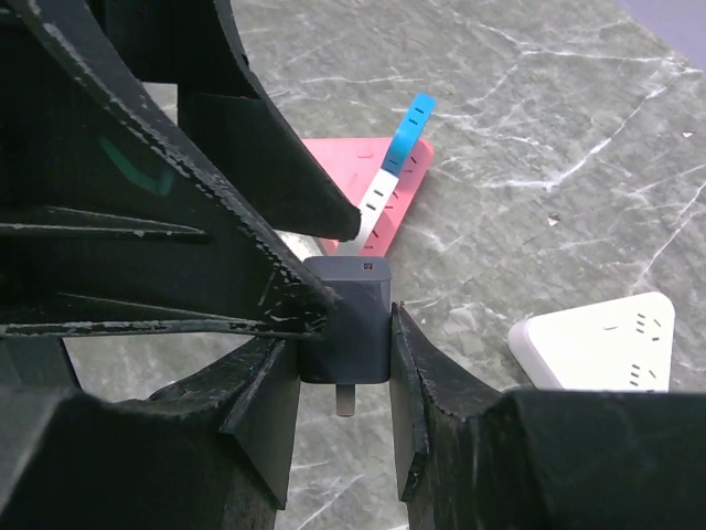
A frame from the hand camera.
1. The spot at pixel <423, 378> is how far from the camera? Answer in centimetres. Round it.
9 cm
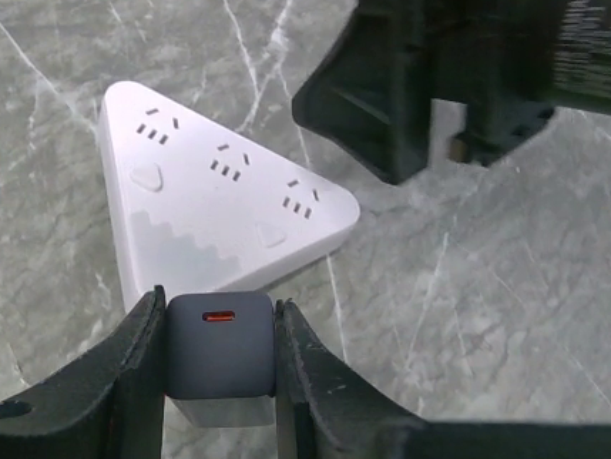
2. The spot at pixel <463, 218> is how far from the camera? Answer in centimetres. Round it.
37 cm
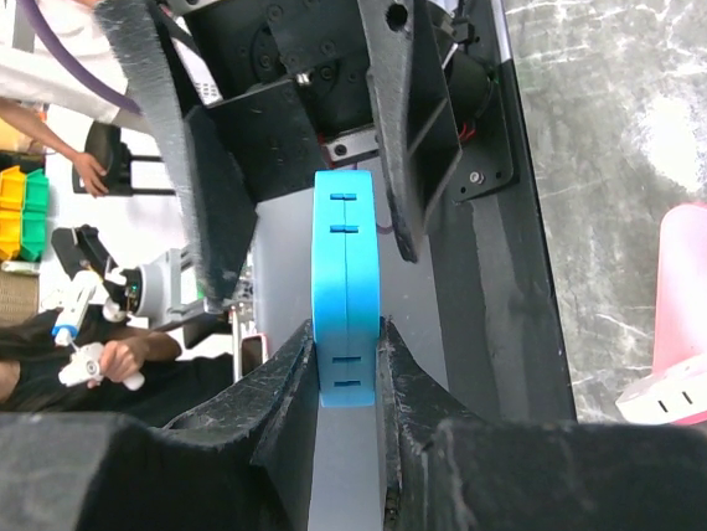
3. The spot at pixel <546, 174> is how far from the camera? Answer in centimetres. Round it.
41 cm
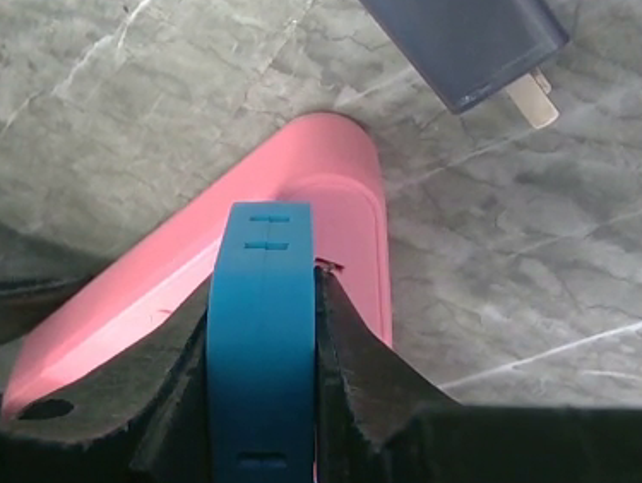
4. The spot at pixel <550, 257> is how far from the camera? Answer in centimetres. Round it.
19 cm
